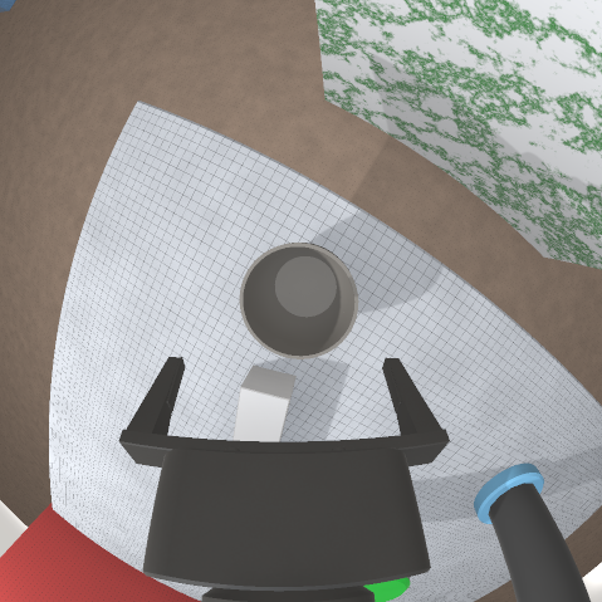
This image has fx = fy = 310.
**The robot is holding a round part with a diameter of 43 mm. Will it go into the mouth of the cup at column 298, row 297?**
yes

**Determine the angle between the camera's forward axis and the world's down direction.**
15 degrees

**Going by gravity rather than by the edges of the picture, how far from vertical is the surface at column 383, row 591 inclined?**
90 degrees

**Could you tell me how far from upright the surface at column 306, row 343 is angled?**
5 degrees

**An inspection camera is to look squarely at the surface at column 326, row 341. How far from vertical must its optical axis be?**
86 degrees

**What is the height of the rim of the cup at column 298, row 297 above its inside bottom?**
50 mm

